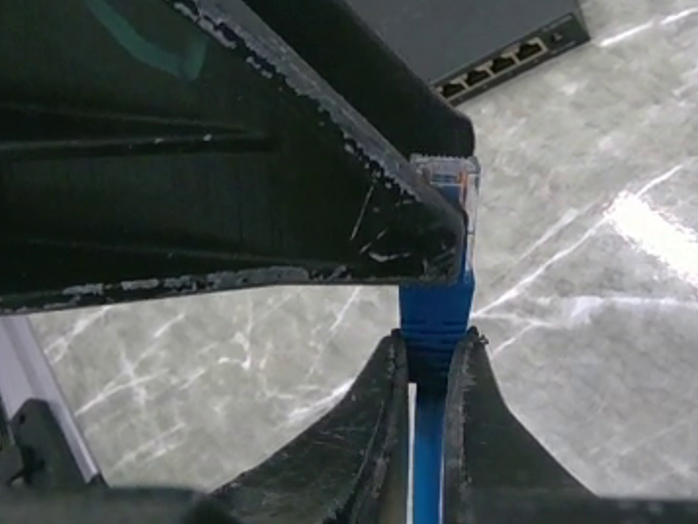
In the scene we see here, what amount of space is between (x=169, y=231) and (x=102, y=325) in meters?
0.423

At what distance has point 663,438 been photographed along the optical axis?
0.287 metres

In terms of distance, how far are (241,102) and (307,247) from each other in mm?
24

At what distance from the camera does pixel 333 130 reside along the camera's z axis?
11.1 cm

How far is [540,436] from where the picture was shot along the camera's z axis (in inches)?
12.57

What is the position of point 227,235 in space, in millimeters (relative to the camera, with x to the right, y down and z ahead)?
(-18, -4, 122)

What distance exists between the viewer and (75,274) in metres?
0.121

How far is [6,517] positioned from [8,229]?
9.7 cm

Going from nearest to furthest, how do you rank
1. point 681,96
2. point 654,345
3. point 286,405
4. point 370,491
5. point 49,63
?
1. point 370,491
2. point 49,63
3. point 654,345
4. point 681,96
5. point 286,405

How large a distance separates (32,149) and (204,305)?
0.366m

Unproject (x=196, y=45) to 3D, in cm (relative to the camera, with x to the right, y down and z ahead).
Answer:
(-2.0, -2.9, 10.6)

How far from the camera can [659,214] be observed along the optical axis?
12.39 inches

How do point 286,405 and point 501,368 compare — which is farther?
point 286,405

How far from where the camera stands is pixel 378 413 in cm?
10.4

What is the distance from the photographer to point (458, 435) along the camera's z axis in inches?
3.75

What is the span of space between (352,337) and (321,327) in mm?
22

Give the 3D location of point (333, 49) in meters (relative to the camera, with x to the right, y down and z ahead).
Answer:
(-0.003, -0.039, 0.143)

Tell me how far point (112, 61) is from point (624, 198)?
26.7cm

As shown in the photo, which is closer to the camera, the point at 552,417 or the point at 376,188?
the point at 376,188

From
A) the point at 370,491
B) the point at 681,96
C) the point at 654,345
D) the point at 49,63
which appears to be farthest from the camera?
the point at 681,96

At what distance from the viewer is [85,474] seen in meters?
0.488

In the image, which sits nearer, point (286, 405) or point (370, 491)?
point (370, 491)

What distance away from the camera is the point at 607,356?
0.311m
